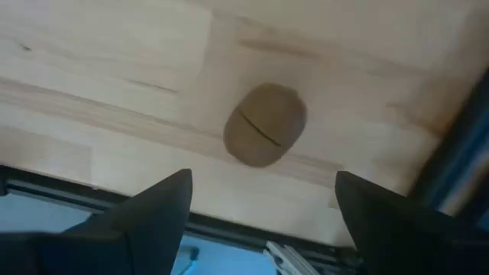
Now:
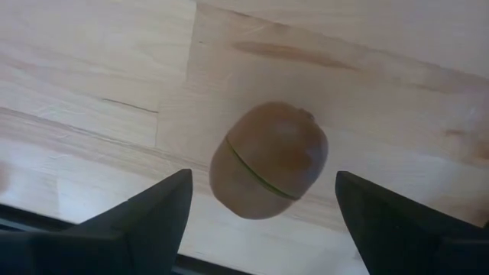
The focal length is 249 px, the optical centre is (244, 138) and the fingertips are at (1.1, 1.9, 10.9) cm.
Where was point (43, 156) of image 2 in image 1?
[79, 130]
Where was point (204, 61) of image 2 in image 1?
[217, 54]
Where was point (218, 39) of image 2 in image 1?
[228, 38]
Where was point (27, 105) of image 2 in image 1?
[68, 86]
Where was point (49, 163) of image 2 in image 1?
[83, 135]
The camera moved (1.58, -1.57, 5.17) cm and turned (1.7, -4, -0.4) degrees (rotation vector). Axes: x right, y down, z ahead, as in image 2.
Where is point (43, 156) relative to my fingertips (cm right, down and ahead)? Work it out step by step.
Match in image 1: (79, 130)
Lens distortion: small
With the camera's turn undone = (79, 130) rotated by (-1.7, 4, 0.4) degrees = (103, 137)
Disparity in x = 103 − 43 = 60 px
Pixels from centre = 103 − 244 = -141 px
Depth = (focal length × move right − pixels from centre × move ahead) / disparity = (249 × 1.58 − (-141) × 5.17) / 60 = (393.42 − (-728.97)) / 60 = 1122.39 / 60 = 18.7 cm
Right of the camera ≈ -15.3 cm
Down from the camera ≈ 1.4 cm
Offset = (right, down, depth) − fingertips = (-15.3, 1.4, 18.7) − (1.1, 1.9, 10.9) = (-16.4, -0.5, 7.8) cm
Between the fingers? no
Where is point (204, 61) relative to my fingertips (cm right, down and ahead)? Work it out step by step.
Match in image 1: (217, 54)
Lens distortion: small
With the camera's turn undone = (217, 54) rotated by (-1.7, 4, 0.4) degrees = (235, 62)
Disparity in x = 235 − 204 = 31 px
Pixels from centre = 235 − 244 = -9 px
Depth = (focal length × move right − pixels from centre × move ahead) / disparity = (249 × 1.58 − (-9) × 5.17) / 31 = (393.42 − (-46.53)) / 31 = 439.95 / 31 = 14.2 cm
Right of the camera = (x − centre x) × depth / focal length = (204 − 244) × 14.2 / 249 = -2.3 cm
Down from the camera = (y − centre y) × depth / focal length = (61 − 138) × 14.2 / 249 = -4.4 cm
Offset = (right, down, depth) − fingertips = (-2.3, -4.4, 14.2) − (1.1, 1.9, 10.9) = (-3.4, -6.3, 3.3) cm
Between the fingers? no
